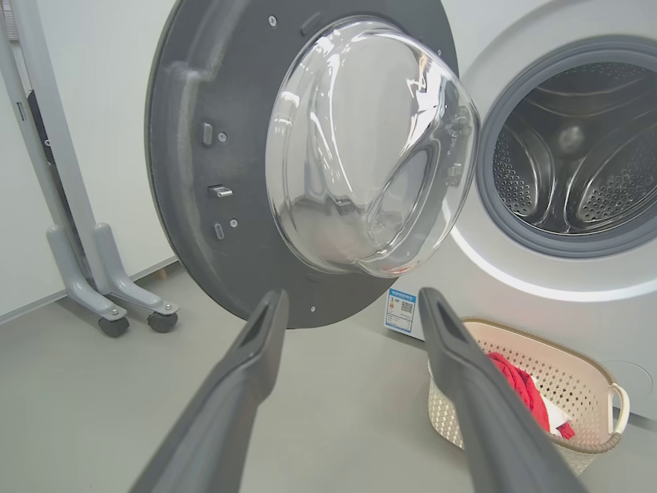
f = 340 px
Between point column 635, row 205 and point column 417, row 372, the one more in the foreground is point column 635, row 205.
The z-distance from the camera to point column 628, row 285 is 51.2 cm.
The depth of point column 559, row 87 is 47.4 cm.
